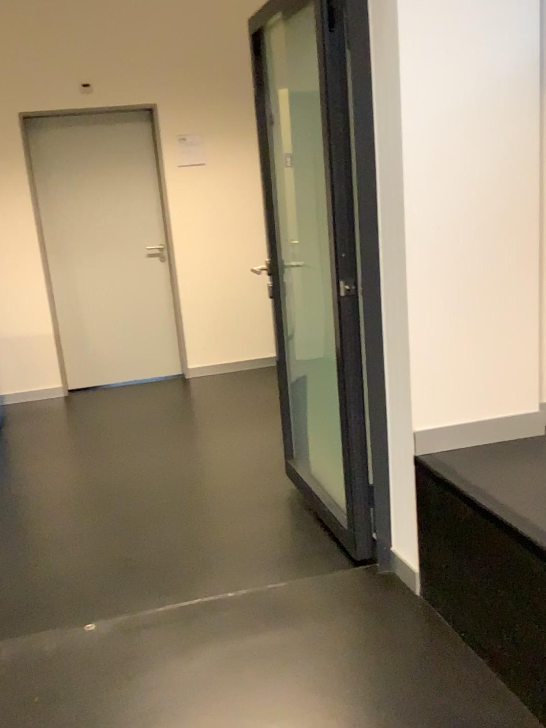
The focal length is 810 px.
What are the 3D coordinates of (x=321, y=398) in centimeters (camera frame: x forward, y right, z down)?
(344, 20, 15)

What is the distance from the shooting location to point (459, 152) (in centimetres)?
240

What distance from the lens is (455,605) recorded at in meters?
2.40

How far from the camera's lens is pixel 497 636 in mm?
2169

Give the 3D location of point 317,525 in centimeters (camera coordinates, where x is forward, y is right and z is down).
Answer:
(335, 18, 67)

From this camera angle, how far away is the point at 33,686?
7.63 feet

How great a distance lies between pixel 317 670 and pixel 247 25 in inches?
100

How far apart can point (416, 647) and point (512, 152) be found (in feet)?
4.88

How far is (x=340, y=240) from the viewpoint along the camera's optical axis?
8.94ft

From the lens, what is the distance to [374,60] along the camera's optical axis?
2386mm

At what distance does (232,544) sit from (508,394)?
1.27 metres

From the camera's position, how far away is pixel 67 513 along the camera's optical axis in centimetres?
374

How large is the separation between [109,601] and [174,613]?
0.94 ft

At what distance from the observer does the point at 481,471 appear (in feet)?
7.81

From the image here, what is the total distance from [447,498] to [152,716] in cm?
103

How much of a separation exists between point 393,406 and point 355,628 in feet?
2.33

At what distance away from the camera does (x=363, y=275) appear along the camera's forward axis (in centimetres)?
266

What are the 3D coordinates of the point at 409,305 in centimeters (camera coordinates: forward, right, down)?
(246, 41, -17)
